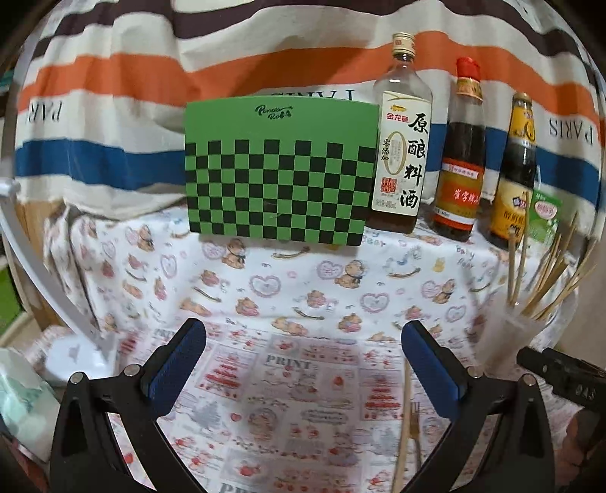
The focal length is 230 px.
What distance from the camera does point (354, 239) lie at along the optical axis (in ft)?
0.706

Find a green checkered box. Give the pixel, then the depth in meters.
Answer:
[280,170], 0.190 meters

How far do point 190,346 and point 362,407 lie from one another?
197mm

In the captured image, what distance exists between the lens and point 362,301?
0.271 m

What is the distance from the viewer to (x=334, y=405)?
201mm

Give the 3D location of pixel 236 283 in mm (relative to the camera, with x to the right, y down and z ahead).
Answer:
(-77, 36, 268)

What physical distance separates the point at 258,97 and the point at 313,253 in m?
0.163

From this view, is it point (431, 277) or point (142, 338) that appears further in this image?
point (142, 338)

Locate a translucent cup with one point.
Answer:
[504,334]

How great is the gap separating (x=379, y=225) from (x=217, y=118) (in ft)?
0.685

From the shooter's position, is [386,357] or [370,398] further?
[386,357]

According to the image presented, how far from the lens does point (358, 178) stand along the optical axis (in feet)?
0.619

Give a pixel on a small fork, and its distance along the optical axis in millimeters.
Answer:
[416, 421], 173 millimeters

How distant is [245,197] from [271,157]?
4.3cm

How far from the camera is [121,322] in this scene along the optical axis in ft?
1.033

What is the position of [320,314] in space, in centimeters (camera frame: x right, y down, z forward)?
(2.3, 7.6, 28.2)

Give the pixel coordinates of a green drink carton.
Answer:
(545, 212)

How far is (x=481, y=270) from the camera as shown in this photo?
9.47 inches

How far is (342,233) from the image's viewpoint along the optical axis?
0.698 feet

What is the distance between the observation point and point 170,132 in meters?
0.238

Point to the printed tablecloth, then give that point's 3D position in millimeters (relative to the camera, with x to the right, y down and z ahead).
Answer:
[288, 288], at (-15, 41, 266)

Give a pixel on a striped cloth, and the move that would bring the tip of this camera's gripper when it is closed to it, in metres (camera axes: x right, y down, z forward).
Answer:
(189, 68), offset (-0.144, -0.273, 0.072)

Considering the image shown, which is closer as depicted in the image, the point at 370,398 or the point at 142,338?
the point at 370,398
